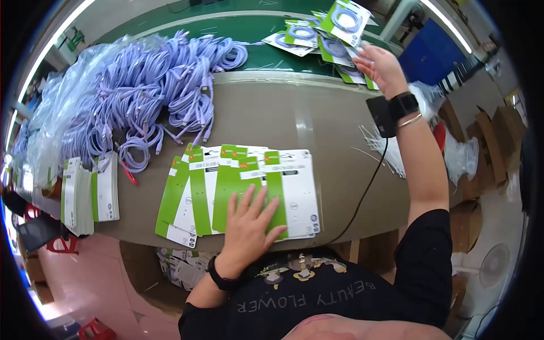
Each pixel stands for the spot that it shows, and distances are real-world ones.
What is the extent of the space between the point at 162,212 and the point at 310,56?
587 mm

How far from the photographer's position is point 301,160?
0.366 metres

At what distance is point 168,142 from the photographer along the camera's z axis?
14.14 inches

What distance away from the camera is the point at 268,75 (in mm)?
422

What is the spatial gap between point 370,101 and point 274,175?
0.762 ft

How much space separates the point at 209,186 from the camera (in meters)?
0.340

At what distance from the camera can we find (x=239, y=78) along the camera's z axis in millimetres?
414

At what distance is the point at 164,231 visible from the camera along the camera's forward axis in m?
0.309

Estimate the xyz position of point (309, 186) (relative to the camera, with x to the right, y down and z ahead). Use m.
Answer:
(0.089, 0.027, 0.359)

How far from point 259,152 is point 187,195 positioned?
178mm

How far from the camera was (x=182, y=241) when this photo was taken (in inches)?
12.21

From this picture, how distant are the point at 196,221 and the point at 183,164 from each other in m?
0.123

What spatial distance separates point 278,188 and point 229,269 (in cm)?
18.4

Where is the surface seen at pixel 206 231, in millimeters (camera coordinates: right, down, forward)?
(-121, 117, 318)

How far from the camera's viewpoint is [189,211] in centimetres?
32.4

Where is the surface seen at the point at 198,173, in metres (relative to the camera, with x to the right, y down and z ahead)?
(-0.143, 0.001, 0.342)

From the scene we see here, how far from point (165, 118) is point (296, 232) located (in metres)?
0.402

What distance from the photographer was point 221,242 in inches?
12.72
